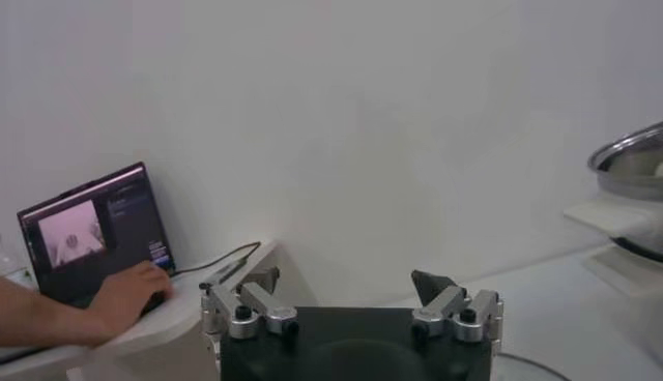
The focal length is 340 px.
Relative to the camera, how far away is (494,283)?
0.61m

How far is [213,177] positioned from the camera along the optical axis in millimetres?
720

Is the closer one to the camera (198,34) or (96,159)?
(198,34)

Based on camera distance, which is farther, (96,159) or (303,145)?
(96,159)

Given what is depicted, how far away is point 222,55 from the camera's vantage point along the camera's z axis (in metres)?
0.67

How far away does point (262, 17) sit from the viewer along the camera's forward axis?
64.3cm

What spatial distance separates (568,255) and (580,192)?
0.12 m

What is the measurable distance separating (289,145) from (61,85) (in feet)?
1.77

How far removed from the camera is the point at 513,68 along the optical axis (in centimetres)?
58.6

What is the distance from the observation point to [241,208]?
0.72 meters

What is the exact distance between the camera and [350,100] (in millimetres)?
643

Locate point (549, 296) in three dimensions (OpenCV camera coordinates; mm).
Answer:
(334, 161, 521)

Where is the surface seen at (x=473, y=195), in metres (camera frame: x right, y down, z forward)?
(0.262, 0.006, 0.633)

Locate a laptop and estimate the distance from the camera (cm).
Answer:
(94, 228), 75.6 cm

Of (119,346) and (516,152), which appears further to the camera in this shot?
(516,152)

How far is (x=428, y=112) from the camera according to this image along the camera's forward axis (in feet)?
2.04

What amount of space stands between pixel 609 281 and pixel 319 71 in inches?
21.01

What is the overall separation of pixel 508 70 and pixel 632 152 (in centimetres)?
26.4
